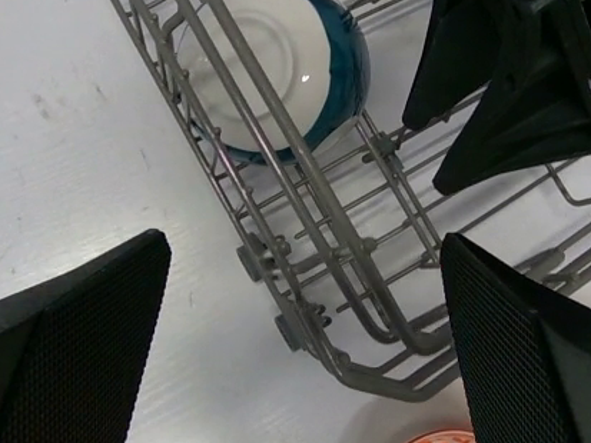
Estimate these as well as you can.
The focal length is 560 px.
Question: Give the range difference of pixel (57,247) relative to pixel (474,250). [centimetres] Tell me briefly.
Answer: About 25.6 cm.

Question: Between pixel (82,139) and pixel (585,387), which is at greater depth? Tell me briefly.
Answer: The farther one is pixel (82,139).

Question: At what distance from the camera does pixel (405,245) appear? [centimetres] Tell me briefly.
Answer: It's 41.6 cm away.

